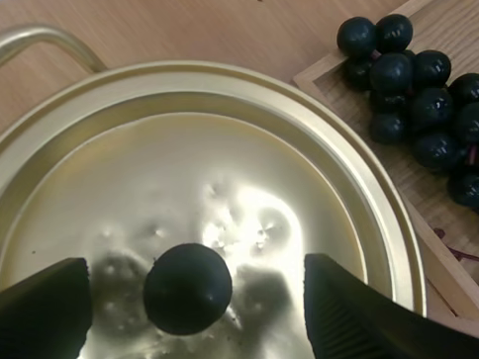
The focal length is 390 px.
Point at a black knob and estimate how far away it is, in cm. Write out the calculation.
Pixel: (186, 288)
Endpoints: (156, 259), (217, 319)
Span in pixels = √((217 - 156)² + (319 - 259)²) = 86 px
Physical span ≈ 2.4 cm
Distance from the camera = focal length · physical span / span in pixels = 390 · 2.4 / 86 = 10.9 cm
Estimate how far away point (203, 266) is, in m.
0.109
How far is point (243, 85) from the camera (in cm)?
15.0
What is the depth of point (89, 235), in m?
0.135
